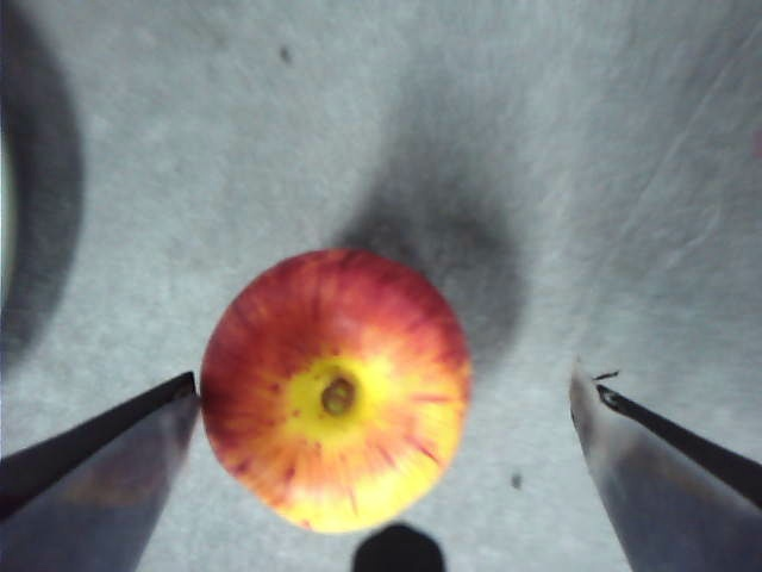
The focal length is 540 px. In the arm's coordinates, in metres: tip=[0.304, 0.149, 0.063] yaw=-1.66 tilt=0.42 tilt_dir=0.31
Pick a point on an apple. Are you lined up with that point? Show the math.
Apple: pixel (337, 366)
Spot straight below the gripper: (390, 387)
Offset right in the picture ≈ -0.011 m
Offset up in the picture ≈ 0.006 m
Picture right, in the arm's axes = (cos(yaw), sin(yaw)) = (cos(-1.66), sin(-1.66)) = (-0.089, -0.996)
Picture up, in the arm's axes = (-sin(yaw), cos(yaw)) = (0.996, -0.089)
Move = offset right · picture right + offset up · picture up = -0.011 · (-0.089, -0.996) + 0.006 · (0.996, -0.089) = (0.007, 0.010) m
Goal = tip + move = (0.304, 0.149) + (0.007, 0.010) = (0.311, 0.159) m
Distance to move = √(0.007² + 0.010²) = 0.012 m
Lined up (within 0.02 m)? 0.012 < 0.02, so yes
